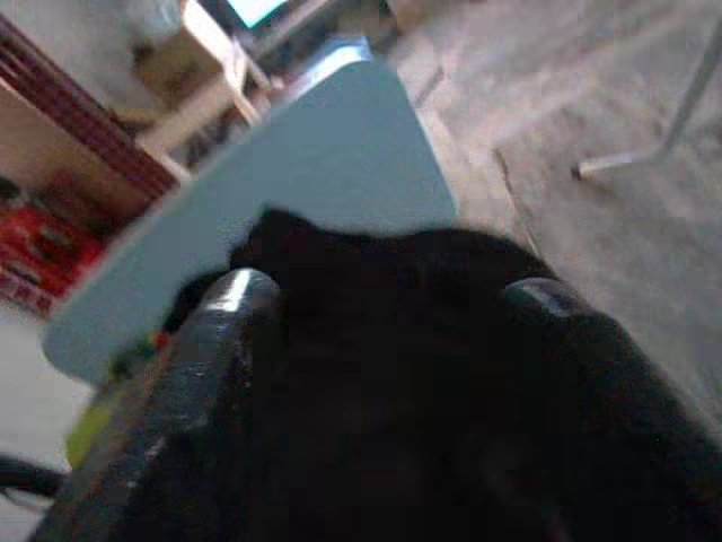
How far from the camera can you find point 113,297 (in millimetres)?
372

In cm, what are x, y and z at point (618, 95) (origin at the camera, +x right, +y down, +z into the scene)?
(55.8, -39.1, 100.9)

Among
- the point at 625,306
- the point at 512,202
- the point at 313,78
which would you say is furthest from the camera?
the point at 512,202

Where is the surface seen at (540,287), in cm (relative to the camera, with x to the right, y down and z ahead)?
(3.6, 0.3, 9.4)

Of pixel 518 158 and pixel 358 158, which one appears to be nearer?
pixel 358 158

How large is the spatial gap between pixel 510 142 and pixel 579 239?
35.5cm

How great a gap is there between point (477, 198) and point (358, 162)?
738 millimetres

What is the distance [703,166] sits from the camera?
0.817 metres

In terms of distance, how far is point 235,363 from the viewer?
0.067 meters

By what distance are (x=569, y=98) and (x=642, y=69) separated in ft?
0.507

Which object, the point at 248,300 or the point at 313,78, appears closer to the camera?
the point at 248,300

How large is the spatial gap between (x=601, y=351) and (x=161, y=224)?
35.2 centimetres

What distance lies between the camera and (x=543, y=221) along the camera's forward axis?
92.6 centimetres

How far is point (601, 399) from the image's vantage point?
6.5 centimetres

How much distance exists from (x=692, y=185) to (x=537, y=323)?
36.15 inches

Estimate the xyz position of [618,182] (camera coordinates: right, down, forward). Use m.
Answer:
(0.489, -0.174, 0.886)

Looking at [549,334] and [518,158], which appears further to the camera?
[518,158]

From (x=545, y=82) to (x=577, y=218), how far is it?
47.0 cm

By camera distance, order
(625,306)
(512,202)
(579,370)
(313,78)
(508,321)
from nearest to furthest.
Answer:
(579,370)
(508,321)
(313,78)
(625,306)
(512,202)

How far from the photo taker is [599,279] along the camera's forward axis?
31.62 inches

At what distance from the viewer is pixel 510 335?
0.097 meters

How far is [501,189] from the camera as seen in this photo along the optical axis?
103.7 centimetres

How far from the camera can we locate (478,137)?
1.181 meters
